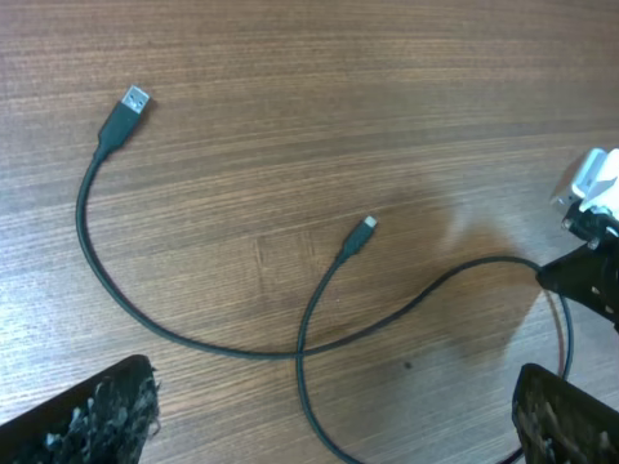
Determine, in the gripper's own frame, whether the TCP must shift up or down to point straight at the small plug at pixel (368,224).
down
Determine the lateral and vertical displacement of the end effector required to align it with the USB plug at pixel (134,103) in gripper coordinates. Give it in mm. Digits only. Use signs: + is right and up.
[-126, 31]
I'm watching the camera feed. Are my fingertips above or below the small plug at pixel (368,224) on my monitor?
below
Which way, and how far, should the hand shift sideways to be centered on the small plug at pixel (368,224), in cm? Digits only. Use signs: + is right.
2.1
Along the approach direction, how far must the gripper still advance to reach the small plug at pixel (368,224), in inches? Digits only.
8.0
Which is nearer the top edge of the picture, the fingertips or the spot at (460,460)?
the fingertips
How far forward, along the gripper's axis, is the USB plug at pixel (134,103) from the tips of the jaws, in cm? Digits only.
19.5
